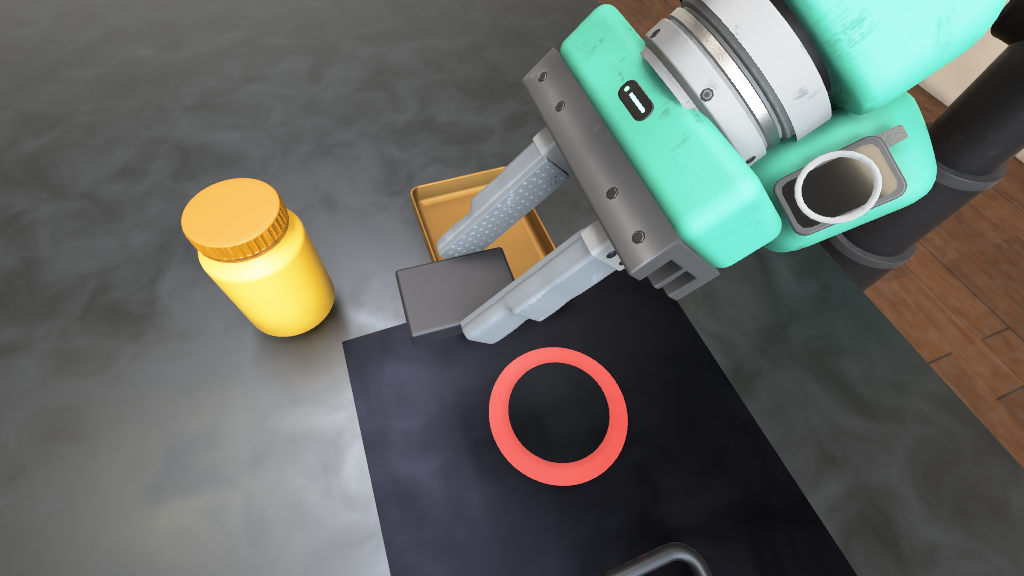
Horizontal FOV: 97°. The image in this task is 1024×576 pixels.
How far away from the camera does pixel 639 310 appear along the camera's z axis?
0.418m

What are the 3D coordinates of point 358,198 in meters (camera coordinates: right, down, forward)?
(-0.159, -0.093, 0.472)

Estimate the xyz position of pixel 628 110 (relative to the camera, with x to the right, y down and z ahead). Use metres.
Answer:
(0.042, -0.064, 0.165)

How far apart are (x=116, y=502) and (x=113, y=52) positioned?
22.50 inches

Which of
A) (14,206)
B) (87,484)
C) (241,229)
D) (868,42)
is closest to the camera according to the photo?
(868,42)

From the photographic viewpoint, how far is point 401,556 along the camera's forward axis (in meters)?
0.305

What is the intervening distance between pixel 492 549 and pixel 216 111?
55.2cm

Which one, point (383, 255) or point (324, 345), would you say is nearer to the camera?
point (324, 345)

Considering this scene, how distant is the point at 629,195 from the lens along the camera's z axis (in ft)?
0.520

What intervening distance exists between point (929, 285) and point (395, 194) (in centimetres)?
184.7

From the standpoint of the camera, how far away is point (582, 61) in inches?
7.27

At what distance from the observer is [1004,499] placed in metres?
0.346

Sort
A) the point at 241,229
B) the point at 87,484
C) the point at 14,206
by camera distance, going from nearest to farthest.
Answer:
the point at 241,229 → the point at 87,484 → the point at 14,206

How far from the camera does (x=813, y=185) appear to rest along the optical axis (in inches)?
6.06

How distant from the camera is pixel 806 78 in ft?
0.451

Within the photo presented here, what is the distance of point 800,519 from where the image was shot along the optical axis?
1.086ft

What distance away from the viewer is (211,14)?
639 millimetres

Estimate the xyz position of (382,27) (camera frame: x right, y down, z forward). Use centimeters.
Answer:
(-18.3, -36.8, 64.5)

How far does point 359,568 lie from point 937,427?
460 millimetres

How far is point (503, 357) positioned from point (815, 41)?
0.299 meters

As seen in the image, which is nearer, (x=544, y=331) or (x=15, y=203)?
(x=544, y=331)

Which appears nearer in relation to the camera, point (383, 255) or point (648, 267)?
point (648, 267)

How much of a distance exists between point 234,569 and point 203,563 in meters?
0.021
